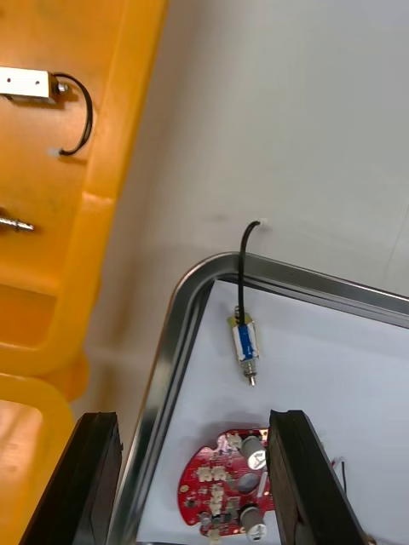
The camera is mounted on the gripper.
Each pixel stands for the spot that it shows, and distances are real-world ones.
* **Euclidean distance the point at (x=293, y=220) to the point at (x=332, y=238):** 1.2 in
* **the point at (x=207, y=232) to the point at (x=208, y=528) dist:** 8.6 in
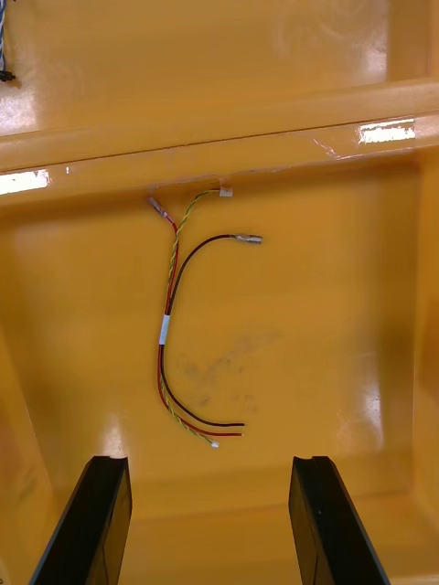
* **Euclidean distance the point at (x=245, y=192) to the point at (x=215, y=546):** 10.7 in
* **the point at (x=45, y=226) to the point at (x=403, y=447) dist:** 12.7 in
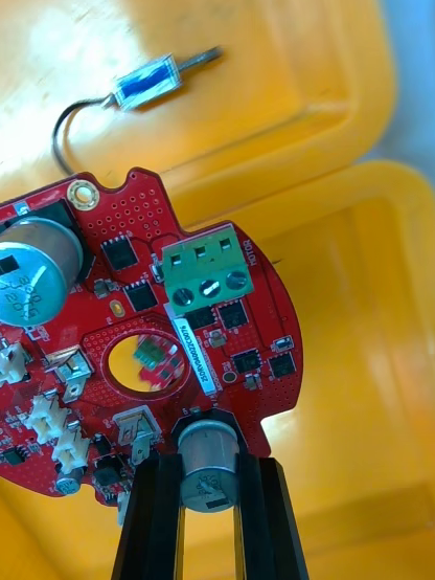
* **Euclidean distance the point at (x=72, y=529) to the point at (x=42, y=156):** 11.0 in
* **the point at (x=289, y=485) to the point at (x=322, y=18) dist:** 11.4 in
